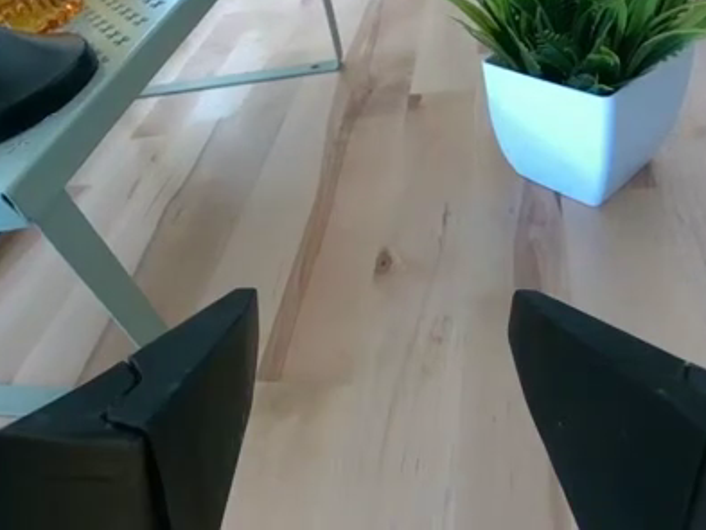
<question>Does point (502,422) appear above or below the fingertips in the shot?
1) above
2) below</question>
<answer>2</answer>
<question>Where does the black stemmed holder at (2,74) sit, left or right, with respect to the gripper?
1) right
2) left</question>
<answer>2</answer>
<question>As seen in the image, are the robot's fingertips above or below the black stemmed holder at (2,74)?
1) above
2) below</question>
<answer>2</answer>
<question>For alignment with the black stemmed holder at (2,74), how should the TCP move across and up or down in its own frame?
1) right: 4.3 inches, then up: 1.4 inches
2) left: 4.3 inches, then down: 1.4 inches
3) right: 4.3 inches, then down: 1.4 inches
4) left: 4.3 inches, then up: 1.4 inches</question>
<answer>4</answer>
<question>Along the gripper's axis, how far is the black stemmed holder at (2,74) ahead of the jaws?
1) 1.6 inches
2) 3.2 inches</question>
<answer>2</answer>
